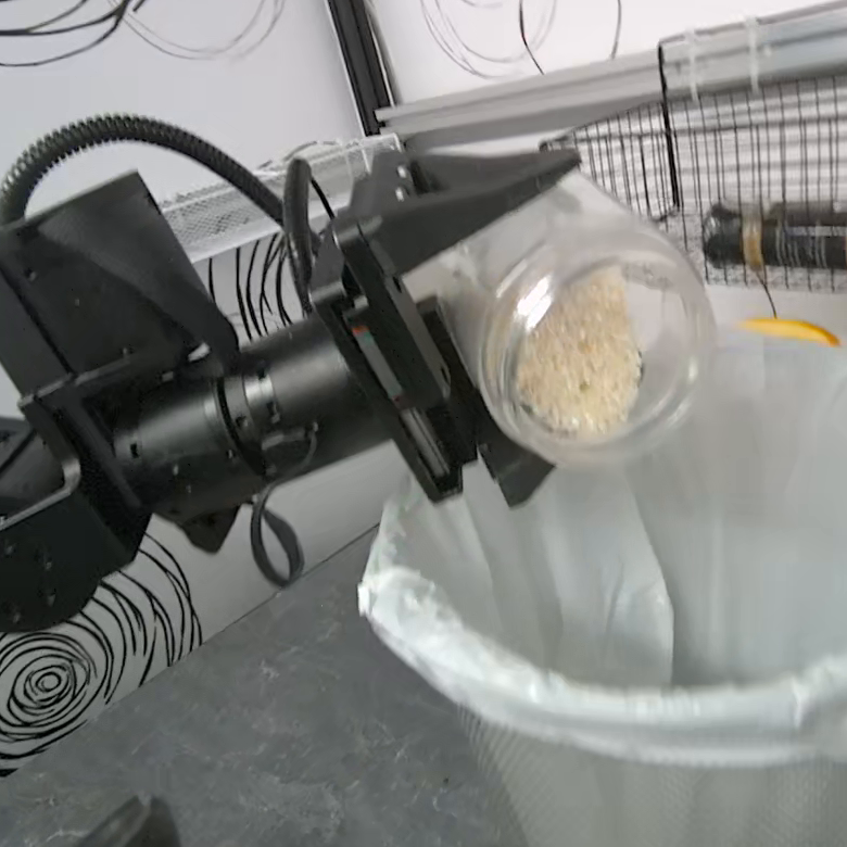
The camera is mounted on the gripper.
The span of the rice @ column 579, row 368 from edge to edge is 4.4 centimetres.
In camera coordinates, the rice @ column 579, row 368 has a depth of 24.9 centimetres.
